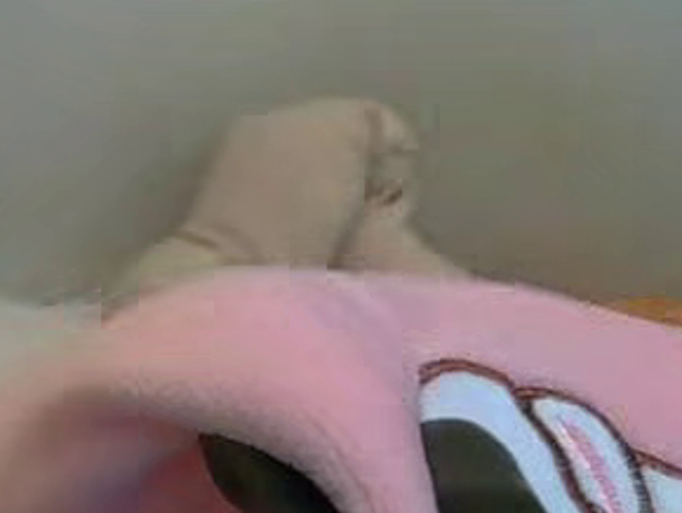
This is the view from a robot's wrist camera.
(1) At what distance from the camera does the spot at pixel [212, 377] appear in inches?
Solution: 3.0 inches
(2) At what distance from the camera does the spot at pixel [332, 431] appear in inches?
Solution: 2.7 inches
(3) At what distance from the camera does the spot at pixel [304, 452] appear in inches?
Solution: 2.7 inches
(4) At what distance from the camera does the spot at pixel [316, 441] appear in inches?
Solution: 2.7 inches
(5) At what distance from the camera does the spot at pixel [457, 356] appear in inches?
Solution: 4.6 inches
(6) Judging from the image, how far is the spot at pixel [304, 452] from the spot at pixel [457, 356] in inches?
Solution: 2.0 inches
